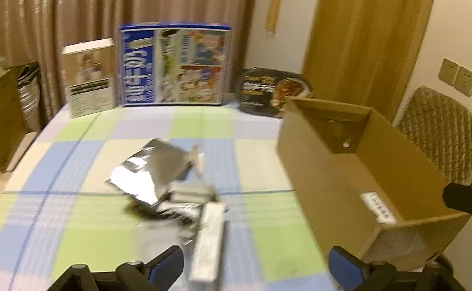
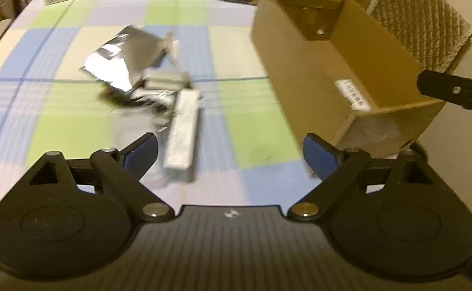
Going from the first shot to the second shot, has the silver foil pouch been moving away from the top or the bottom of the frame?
the bottom
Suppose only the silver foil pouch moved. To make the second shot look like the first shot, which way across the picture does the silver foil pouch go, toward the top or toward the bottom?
toward the bottom
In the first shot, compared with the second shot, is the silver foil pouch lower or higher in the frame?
lower
